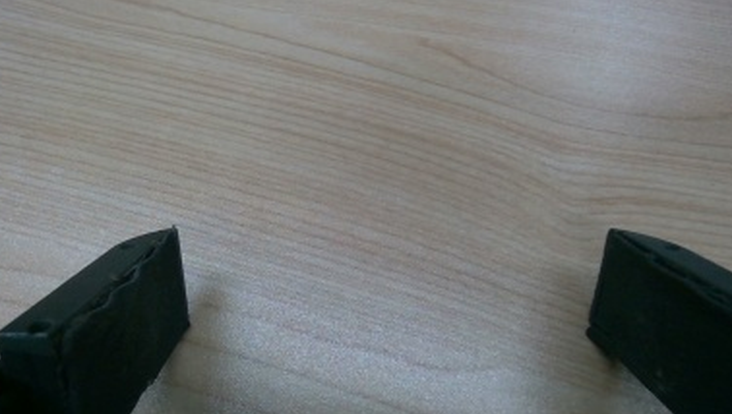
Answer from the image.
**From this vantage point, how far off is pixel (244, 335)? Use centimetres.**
9.3

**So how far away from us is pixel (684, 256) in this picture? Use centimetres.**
7.3

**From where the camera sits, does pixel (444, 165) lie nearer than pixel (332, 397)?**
No.

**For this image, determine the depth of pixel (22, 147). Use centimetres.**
11.5

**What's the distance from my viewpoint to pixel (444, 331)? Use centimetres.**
9.5

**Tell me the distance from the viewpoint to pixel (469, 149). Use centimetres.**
11.9

